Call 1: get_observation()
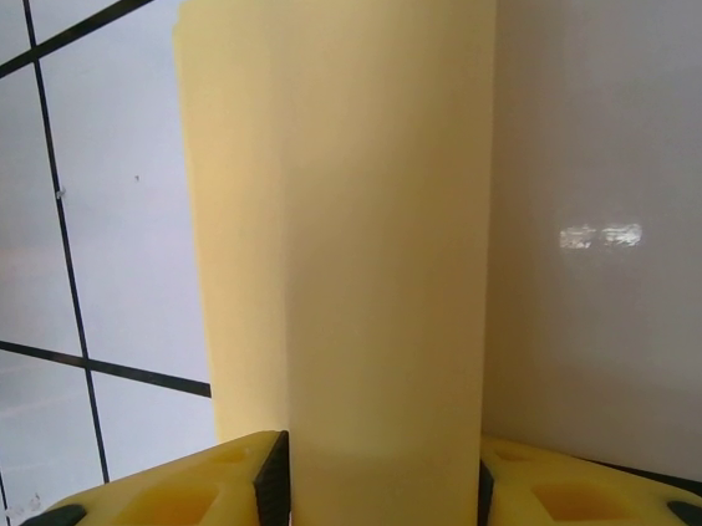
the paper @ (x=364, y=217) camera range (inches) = 2.7
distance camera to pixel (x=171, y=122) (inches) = 4.8
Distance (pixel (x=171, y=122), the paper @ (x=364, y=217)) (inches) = 3.0
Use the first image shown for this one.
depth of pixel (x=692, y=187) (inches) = 2.5
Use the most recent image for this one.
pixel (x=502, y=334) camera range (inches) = 3.2
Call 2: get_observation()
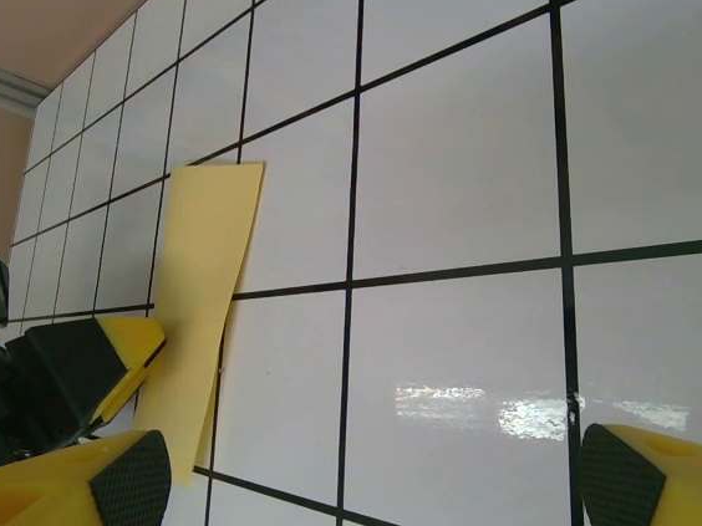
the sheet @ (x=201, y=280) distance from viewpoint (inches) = 12.4
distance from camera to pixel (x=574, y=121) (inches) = 6.8
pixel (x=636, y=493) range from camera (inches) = 2.8
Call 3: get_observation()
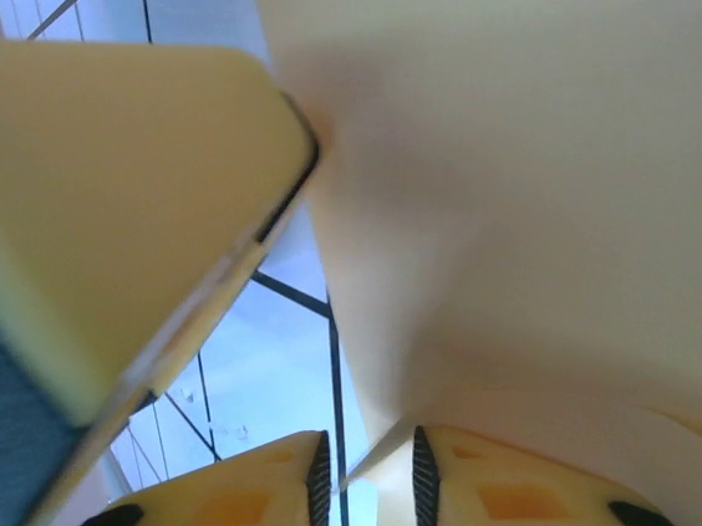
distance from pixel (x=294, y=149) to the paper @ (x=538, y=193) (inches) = 1.3
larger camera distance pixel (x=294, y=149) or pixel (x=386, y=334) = pixel (x=386, y=334)
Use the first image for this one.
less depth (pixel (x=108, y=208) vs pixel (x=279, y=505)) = pixel (x=279, y=505)
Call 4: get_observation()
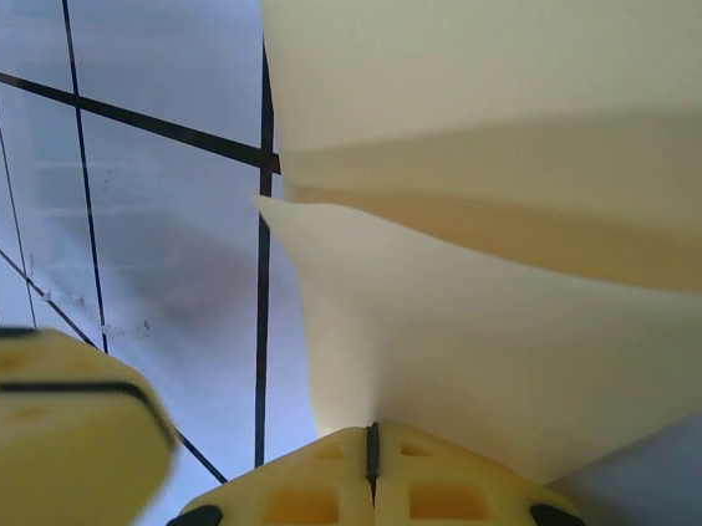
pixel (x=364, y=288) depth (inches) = 3.5
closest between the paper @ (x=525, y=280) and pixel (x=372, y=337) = paper @ (x=525, y=280)
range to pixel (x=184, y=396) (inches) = 6.1
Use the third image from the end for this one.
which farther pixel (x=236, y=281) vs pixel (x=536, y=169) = pixel (x=236, y=281)
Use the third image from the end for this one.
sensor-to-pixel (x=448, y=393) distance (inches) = 7.3
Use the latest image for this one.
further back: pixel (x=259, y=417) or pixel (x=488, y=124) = pixel (x=259, y=417)
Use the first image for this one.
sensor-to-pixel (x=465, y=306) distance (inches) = 2.7
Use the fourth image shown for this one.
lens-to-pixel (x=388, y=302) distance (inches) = 3.4
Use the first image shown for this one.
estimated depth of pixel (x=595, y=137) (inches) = 2.7
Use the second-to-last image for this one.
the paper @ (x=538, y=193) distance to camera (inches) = 2.6
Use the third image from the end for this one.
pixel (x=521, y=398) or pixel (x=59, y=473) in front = pixel (x=59, y=473)
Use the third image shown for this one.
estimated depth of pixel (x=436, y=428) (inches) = 3.4
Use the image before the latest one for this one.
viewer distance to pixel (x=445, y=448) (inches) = 3.1
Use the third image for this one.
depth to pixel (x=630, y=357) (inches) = 2.4
